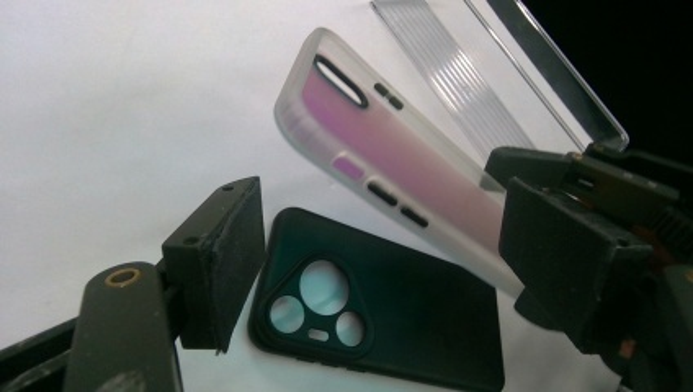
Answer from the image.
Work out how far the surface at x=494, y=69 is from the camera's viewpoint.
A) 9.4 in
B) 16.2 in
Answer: B
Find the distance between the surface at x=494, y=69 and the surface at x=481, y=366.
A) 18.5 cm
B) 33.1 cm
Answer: B
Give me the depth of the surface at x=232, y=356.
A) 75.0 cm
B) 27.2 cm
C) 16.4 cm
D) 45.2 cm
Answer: C
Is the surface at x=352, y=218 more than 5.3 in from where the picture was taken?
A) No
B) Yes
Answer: B
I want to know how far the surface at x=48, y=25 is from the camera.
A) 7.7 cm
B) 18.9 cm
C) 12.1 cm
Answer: B
